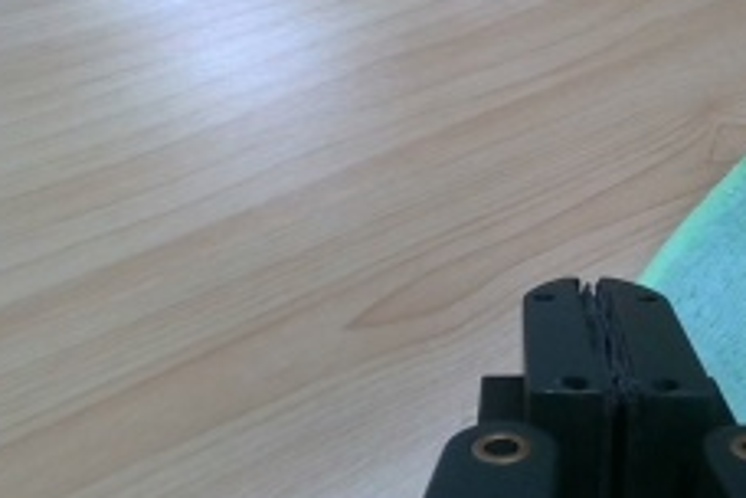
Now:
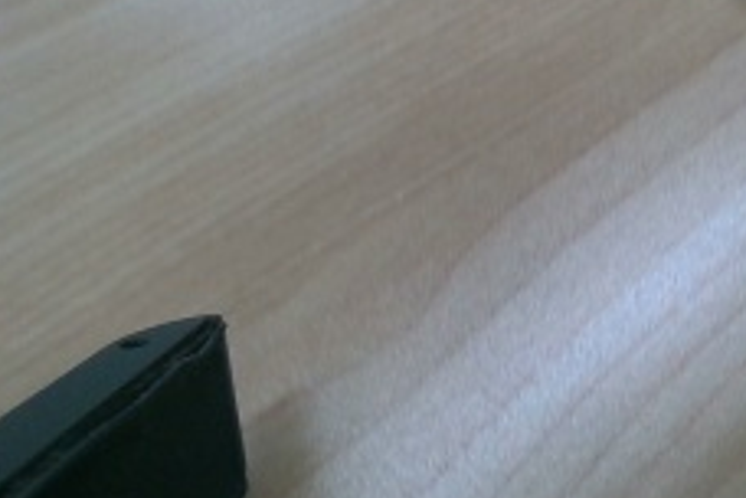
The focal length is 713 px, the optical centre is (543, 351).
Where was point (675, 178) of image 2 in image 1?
out of view
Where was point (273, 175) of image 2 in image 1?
out of view
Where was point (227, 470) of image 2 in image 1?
on the gripper
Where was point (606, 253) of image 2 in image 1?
out of view
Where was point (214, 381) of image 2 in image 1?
on the gripper
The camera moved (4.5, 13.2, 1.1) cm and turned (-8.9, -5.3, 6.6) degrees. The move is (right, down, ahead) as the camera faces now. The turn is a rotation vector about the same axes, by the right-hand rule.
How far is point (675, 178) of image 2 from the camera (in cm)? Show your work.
In image 1: out of view, so can't triangulate
Depth by eye ≈ 11.8 cm
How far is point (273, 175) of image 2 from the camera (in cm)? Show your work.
In image 1: out of view, so can't triangulate
Depth by eye ≈ 11.8 cm
